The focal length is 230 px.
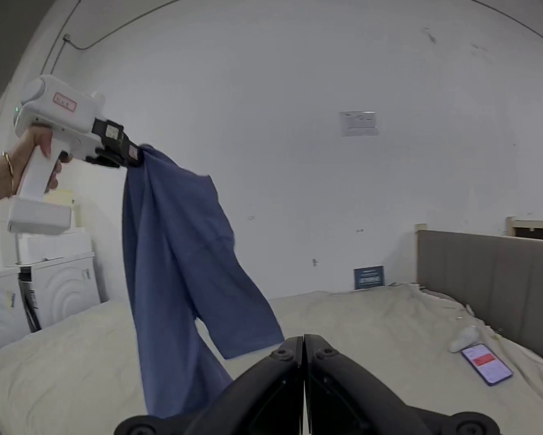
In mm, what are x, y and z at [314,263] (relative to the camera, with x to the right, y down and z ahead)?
(239, 254, 1264)

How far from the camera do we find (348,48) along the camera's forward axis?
1253mm

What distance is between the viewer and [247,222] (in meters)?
1.334

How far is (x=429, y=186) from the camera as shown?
45.70 inches

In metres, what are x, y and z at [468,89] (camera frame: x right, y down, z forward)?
(1.351, -0.983, 1.093)

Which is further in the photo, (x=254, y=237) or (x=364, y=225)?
(x=254, y=237)

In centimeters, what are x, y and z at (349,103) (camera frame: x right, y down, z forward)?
(44.8, -69.8, 125.2)

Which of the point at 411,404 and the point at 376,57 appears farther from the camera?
the point at 376,57

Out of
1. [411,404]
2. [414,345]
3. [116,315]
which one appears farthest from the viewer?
[116,315]

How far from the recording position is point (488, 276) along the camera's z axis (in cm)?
48.2

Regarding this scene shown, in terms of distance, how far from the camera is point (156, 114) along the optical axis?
1468mm

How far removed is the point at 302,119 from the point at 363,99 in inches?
15.83

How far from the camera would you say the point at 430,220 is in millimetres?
1154

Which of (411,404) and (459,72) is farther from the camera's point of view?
(459,72)

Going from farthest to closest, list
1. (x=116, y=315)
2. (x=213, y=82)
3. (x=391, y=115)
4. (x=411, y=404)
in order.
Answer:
(x=213, y=82) → (x=391, y=115) → (x=116, y=315) → (x=411, y=404)

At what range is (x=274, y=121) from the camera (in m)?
1.324

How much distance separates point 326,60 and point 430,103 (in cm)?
73.7

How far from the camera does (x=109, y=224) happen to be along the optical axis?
1.511m

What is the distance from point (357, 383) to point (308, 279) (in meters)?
1.256

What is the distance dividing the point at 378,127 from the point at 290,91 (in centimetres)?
57.7

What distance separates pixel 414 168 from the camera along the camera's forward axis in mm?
1179

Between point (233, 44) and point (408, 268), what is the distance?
6.301ft

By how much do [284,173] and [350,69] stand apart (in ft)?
2.677
